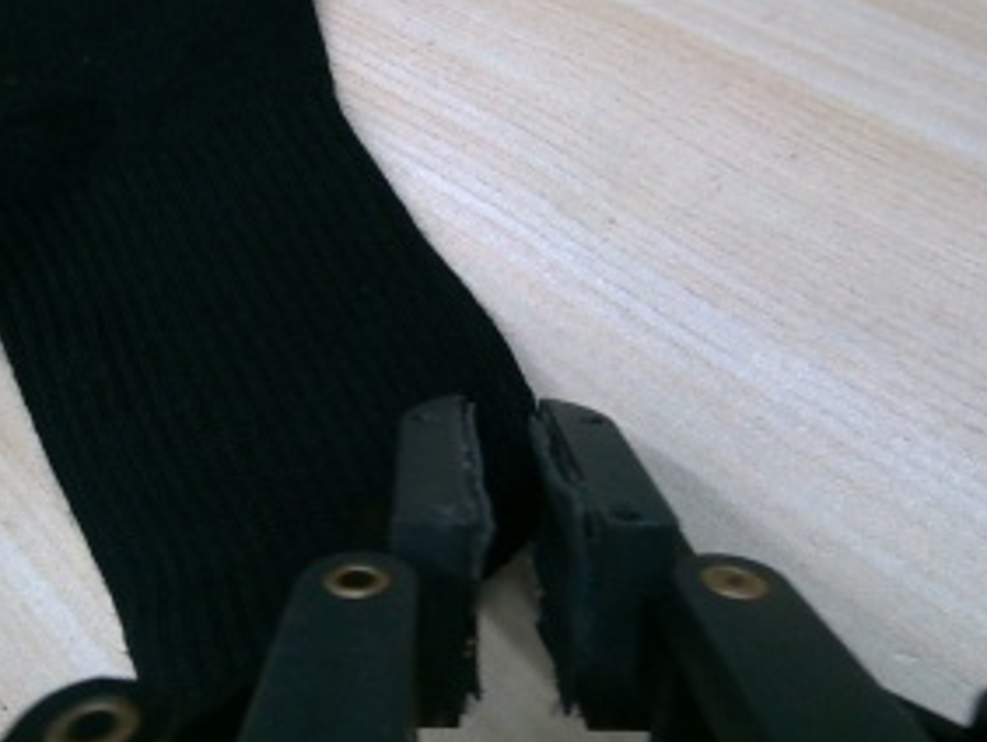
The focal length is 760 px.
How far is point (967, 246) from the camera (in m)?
0.118
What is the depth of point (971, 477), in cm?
10.8
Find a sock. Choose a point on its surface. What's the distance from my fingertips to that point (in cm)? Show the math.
Where the fingertips would meet: at (492, 460), depth ≈ 11.2 cm
Sock: at (138, 180), depth ≈ 15.0 cm
Forward = object depth − fingertip depth = 15.0 − 11.2 = 3.8 cm
Right of the fingertips ≈ -6.7 cm
Down from the fingertips ≈ -5.3 cm
Distance = √(forward² + right² + down²) = √(3.8² + (-6.7)² + (-5.3)²) = 9.3 cm
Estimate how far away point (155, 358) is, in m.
0.122
